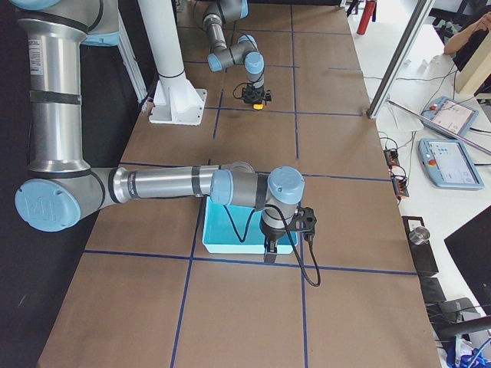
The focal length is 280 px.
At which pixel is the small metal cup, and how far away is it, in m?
(419, 234), 1.086 m
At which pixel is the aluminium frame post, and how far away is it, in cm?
(421, 11), 101.8 cm
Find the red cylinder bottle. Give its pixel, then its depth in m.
(365, 18), 2.026 m
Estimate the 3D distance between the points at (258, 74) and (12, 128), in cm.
87.6
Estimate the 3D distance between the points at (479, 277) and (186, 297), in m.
0.933
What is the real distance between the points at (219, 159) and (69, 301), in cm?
76.0
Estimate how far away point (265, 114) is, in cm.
145.7
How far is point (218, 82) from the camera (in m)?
1.615
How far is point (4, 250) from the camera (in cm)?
79.0
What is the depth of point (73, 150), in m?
0.593
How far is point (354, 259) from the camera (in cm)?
102.2
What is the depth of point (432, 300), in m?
1.026
